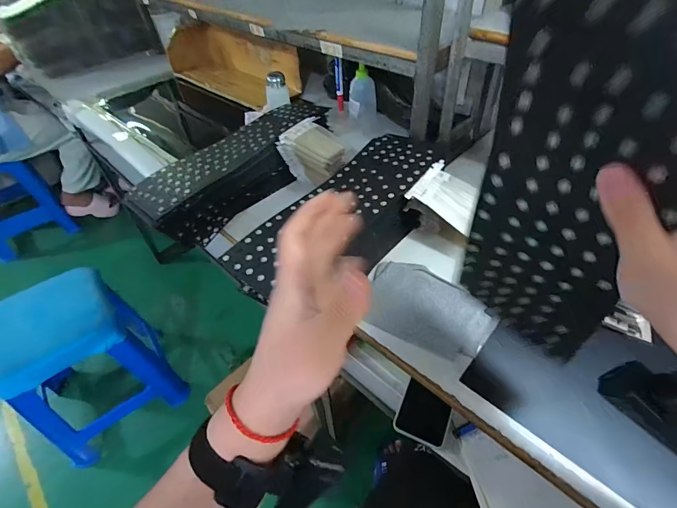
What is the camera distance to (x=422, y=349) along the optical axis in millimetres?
435

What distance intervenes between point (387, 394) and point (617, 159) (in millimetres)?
487

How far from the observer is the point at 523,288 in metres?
0.320

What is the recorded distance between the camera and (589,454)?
35.5cm

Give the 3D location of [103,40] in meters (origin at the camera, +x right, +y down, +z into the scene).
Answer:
(-0.913, -0.828, 1.345)

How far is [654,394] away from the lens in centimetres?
23.4

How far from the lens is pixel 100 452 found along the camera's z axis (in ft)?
3.627

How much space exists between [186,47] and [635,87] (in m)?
1.277

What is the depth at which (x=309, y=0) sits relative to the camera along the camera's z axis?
98.7 centimetres

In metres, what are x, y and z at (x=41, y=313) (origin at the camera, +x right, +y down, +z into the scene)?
(-0.774, 0.154, 0.902)

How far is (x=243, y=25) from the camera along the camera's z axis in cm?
87.5

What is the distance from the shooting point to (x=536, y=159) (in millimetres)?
241

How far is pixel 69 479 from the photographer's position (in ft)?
3.430

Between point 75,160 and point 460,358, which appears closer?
point 460,358

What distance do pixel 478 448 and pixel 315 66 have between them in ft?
3.559

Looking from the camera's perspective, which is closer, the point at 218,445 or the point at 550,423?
the point at 218,445

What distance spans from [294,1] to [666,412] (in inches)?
46.52

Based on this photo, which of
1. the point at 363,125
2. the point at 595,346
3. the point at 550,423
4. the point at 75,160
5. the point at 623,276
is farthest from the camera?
the point at 75,160

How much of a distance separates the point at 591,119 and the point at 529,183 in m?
0.063

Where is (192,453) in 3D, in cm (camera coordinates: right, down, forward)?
(-10.3, 14.0, 24.3)

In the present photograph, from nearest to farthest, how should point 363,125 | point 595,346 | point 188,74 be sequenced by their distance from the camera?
point 595,346 < point 363,125 < point 188,74

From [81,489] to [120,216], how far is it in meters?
1.716
